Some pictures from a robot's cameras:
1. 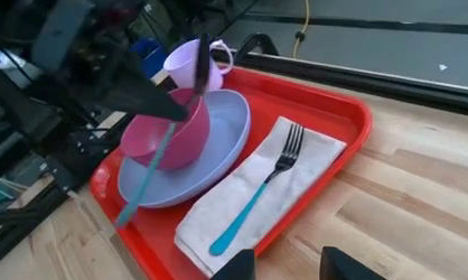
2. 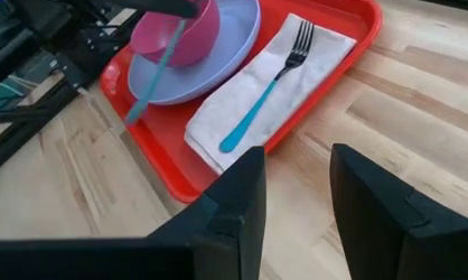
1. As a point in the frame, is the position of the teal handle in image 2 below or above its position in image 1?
Above.
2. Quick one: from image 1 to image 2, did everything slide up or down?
Up.
